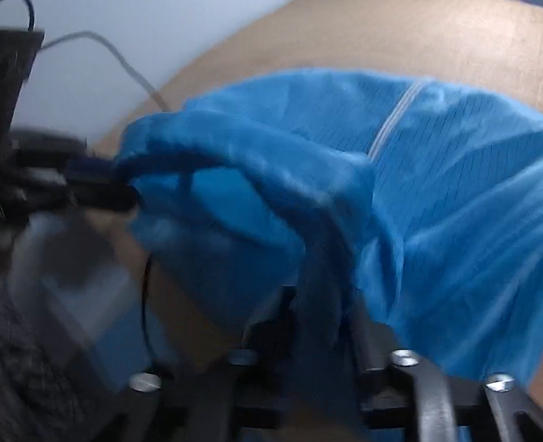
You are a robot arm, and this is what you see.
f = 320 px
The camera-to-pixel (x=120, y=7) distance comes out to 39.7 cm.
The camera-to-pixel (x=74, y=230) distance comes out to 36.0 cm.
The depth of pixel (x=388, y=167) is 18.8 cm.
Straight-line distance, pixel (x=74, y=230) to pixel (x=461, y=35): 56.0 cm.
